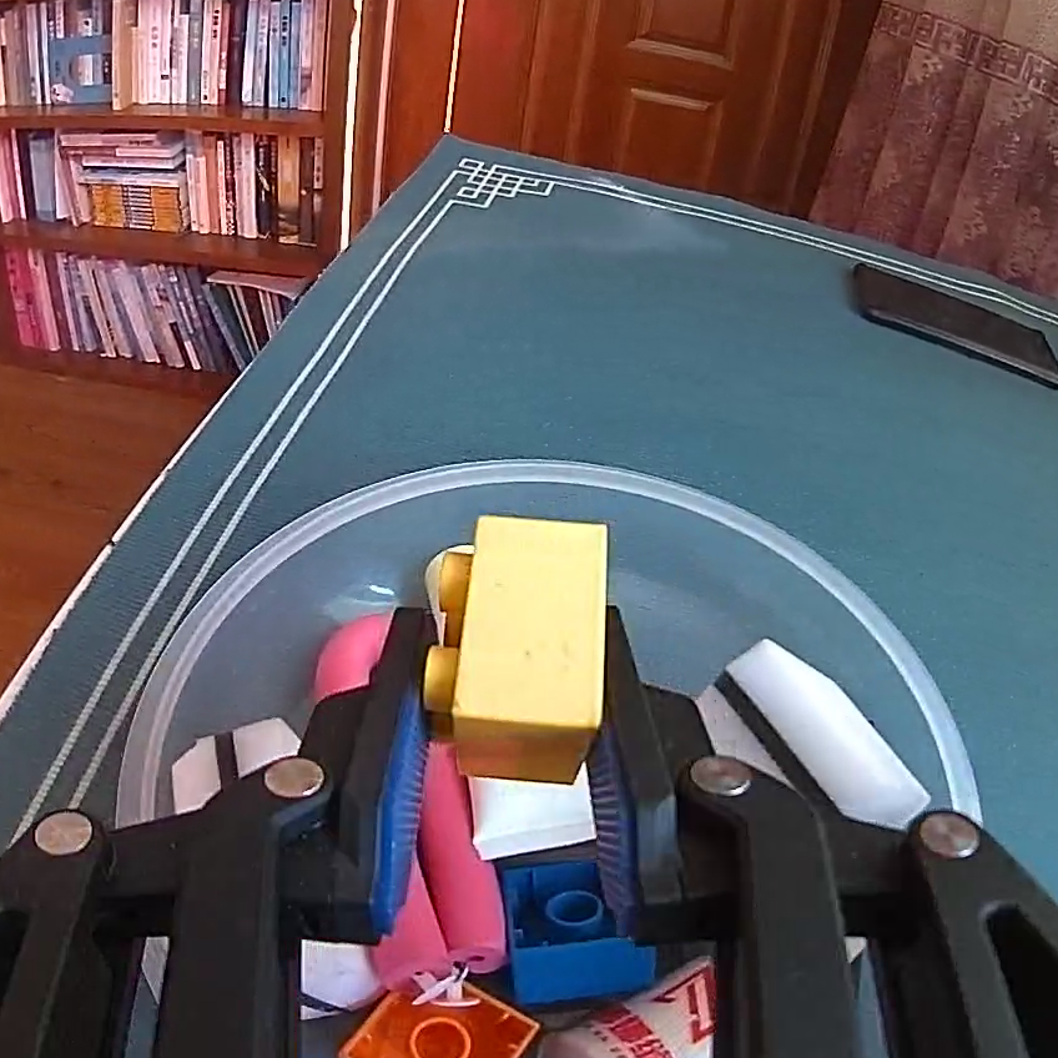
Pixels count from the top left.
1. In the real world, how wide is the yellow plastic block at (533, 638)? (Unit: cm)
2 centimetres.
